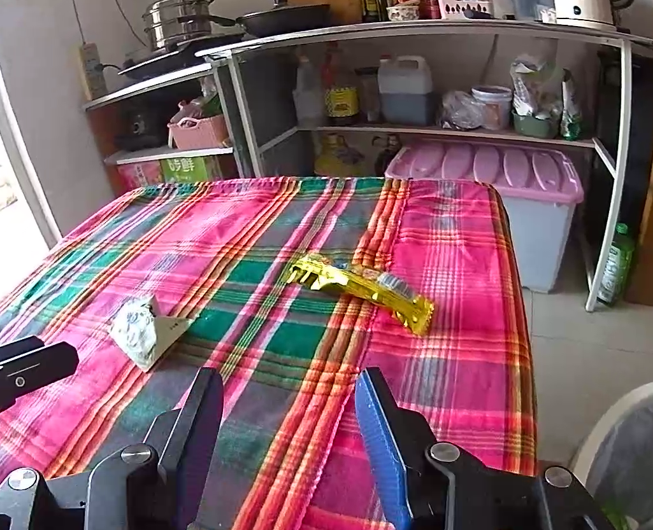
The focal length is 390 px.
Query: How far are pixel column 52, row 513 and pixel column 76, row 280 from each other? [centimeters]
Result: 42.2 centimeters
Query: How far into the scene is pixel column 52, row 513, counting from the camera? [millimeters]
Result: 54 millimeters
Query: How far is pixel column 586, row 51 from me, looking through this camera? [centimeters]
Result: 88.6 centimeters
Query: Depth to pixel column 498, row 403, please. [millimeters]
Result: 206 millimeters
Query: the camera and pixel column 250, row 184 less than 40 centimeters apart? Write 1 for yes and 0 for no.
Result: 0
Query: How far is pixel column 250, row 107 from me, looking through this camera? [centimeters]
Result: 108.2 centimeters
